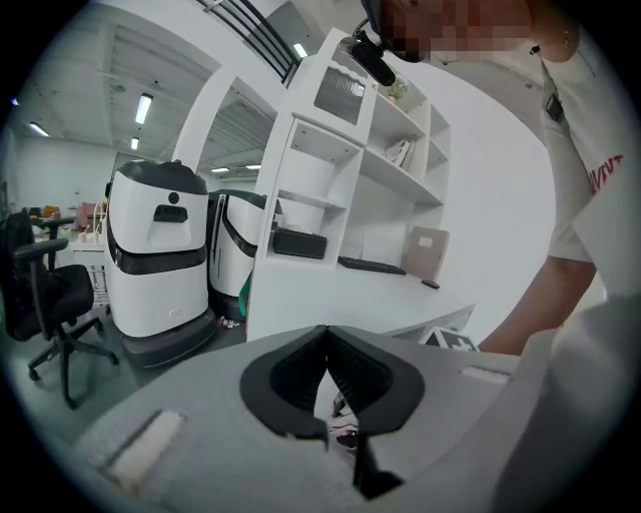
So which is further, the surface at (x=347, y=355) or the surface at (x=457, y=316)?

the surface at (x=457, y=316)

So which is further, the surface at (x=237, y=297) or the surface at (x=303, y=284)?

the surface at (x=237, y=297)

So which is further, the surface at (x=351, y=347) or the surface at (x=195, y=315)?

the surface at (x=195, y=315)

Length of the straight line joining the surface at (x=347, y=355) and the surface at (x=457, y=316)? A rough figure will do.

63 cm

